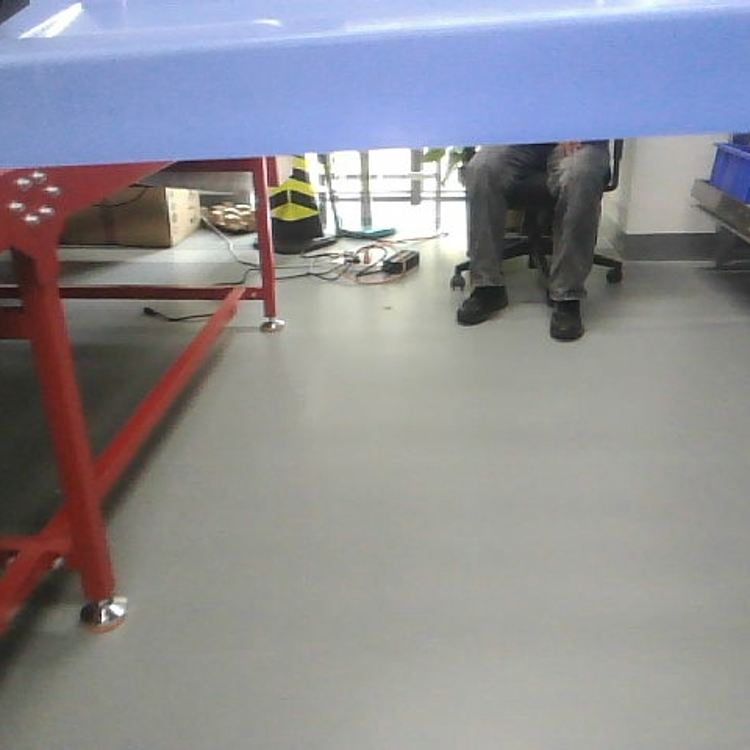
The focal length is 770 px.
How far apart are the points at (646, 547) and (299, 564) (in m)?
0.68
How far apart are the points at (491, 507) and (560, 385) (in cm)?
59.3
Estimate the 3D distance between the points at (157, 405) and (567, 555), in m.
0.97
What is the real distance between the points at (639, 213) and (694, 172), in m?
0.27
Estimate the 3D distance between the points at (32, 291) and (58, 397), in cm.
17.2
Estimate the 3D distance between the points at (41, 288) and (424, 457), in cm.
98.3
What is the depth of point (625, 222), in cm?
315.9
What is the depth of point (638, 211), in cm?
306.3
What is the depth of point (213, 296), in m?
2.61
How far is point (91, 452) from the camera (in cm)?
124.3
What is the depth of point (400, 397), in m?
2.16
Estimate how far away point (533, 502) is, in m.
1.66
